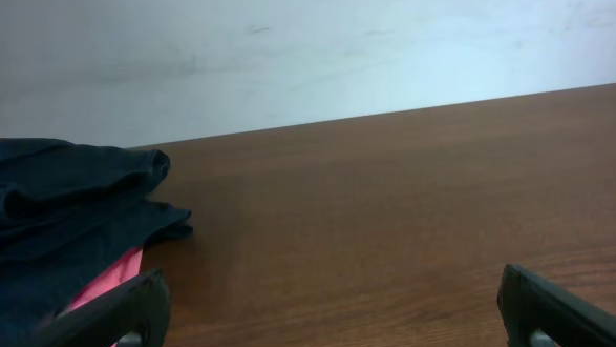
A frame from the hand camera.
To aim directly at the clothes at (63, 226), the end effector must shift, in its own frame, down.
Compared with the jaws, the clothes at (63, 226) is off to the left.
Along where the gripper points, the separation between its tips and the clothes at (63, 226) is 0.126 meters.
